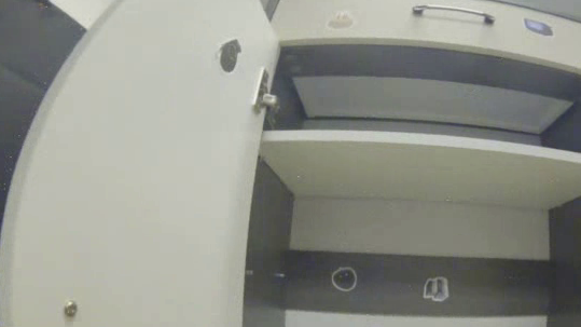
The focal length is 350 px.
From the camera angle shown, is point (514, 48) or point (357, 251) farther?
point (357, 251)

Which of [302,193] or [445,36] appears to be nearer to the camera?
[445,36]

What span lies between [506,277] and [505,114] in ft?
1.083

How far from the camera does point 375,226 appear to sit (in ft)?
1.844

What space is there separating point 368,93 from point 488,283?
42.0 cm

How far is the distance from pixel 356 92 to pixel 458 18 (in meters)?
0.221

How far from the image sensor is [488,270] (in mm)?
482

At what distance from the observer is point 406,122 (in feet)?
2.081

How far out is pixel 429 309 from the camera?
483 millimetres

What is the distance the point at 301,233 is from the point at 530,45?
1.661 ft

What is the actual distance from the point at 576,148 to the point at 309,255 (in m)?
0.504

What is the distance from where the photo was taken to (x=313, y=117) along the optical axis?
26.45 inches

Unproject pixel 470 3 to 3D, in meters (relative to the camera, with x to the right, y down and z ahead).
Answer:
(0.244, -0.297, 0.421)

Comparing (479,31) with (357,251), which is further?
(357,251)

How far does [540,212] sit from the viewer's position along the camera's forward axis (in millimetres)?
494

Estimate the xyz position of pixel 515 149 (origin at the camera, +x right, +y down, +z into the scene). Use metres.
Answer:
(0.252, -0.033, 0.336)

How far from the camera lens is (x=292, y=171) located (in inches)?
19.28

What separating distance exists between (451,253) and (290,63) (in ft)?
1.418

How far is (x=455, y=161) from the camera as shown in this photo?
0.390 m

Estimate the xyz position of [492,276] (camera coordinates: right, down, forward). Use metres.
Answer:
(0.339, 0.203, 0.476)

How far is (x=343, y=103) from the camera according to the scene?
60.5 cm
